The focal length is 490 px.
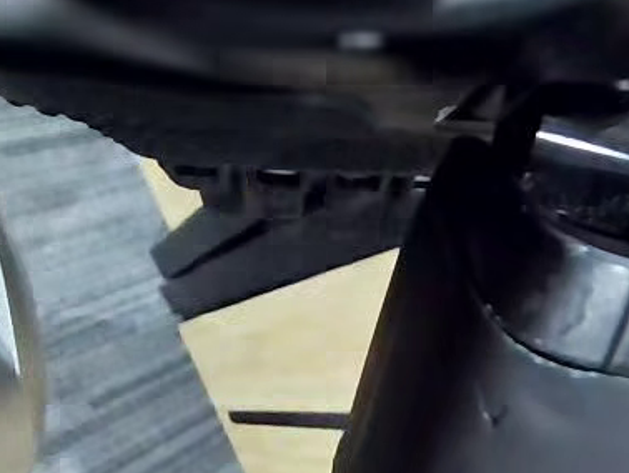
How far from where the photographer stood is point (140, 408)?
2.369ft

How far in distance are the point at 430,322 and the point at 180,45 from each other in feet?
0.117

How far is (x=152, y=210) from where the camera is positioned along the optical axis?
0.793m

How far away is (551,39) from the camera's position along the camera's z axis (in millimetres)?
43

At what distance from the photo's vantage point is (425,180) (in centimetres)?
7.6

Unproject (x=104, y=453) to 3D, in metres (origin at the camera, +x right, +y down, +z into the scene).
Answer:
(-0.301, 0.310, 0.689)

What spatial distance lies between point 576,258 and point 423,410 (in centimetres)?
2.3

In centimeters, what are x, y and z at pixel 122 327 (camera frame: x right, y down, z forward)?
(-28.5, 13.6, 73.9)

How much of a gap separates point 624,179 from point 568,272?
13 mm

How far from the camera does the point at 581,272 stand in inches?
1.62

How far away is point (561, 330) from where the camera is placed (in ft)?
0.139

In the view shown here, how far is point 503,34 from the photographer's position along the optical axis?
4.3 cm

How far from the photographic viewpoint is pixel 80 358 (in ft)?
2.314

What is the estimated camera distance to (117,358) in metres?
0.725

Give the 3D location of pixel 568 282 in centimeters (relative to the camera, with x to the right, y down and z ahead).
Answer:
(2.2, 0.4, 4.2)

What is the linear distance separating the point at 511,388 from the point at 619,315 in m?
0.012

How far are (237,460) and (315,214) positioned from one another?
30.02 inches

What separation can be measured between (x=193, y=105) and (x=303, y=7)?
0.059 feet
